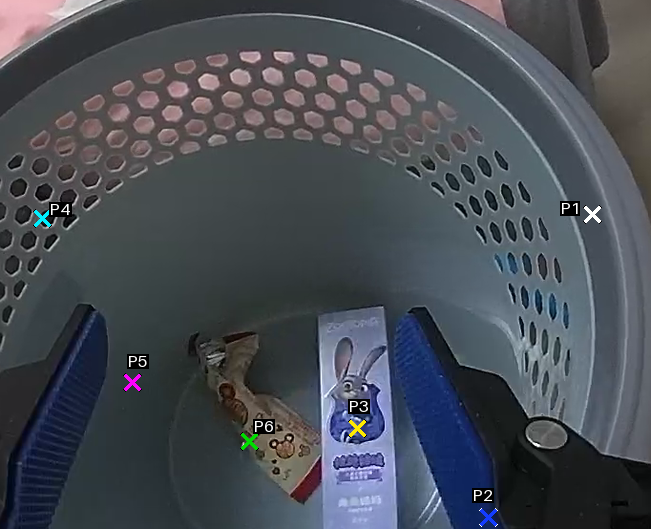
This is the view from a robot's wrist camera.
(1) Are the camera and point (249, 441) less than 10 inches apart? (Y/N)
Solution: N
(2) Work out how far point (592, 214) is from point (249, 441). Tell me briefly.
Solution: Straight line: 10.7 inches.
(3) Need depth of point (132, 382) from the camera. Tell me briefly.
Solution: Maybe 13.8 inches.
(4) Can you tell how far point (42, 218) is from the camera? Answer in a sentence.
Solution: Point (42, 218) sits about 9.7 inches away.
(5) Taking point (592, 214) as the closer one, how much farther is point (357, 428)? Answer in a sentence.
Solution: My estimate is 7.9 inches.
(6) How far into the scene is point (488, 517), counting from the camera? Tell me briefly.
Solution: 2.8 inches, roughly.
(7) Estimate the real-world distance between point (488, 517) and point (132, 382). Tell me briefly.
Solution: Looks like 12.4 inches.
